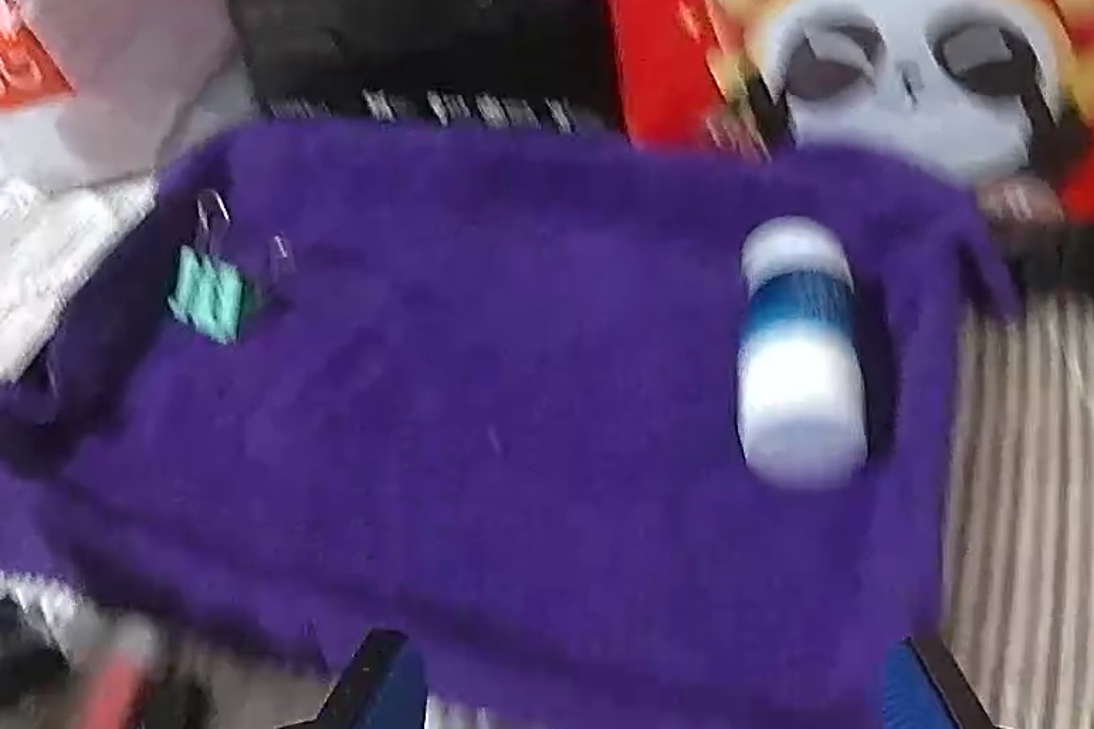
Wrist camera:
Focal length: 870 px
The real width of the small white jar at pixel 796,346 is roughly 3.5 centimetres.
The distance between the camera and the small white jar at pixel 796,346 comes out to 24.9 centimetres.
